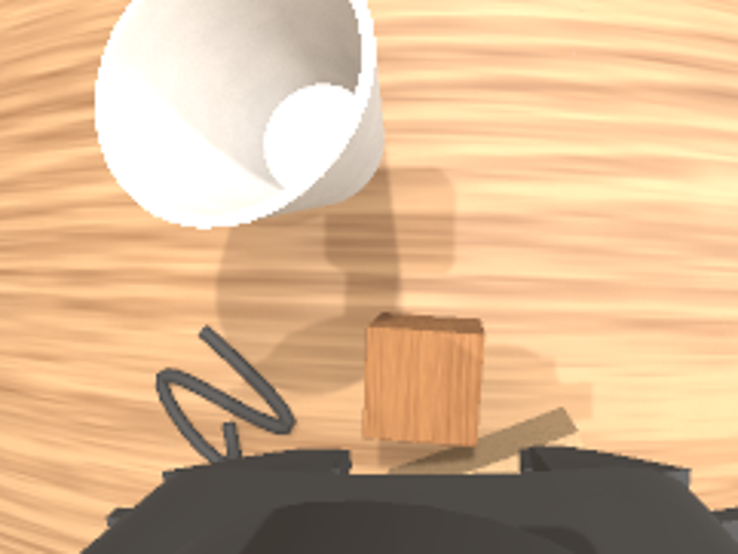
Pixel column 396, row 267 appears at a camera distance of 22.0 cm.
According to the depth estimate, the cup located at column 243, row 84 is 19.1 cm from the camera.
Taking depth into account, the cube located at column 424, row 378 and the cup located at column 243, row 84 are 12.3 cm apart.
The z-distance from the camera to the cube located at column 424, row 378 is 18.1 cm.
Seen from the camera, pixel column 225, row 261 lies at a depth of 23.2 cm.
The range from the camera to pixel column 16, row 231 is 25.2 cm.
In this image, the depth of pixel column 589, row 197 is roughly 20.6 cm.
